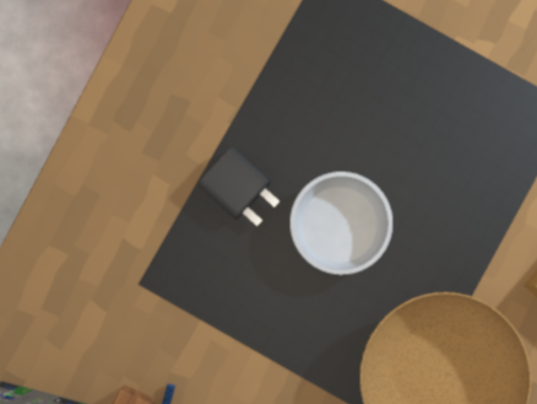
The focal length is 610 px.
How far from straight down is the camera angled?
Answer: 6°
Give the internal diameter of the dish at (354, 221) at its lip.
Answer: 3.1 inches
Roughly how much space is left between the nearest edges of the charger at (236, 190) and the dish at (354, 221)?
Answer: 0.6 inches
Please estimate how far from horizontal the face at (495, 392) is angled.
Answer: 40°
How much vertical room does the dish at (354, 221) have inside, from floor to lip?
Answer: 1.0 inches
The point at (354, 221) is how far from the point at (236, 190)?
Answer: 4.2 inches
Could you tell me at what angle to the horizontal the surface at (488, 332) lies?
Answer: 44°
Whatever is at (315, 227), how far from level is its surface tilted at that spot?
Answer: 0°
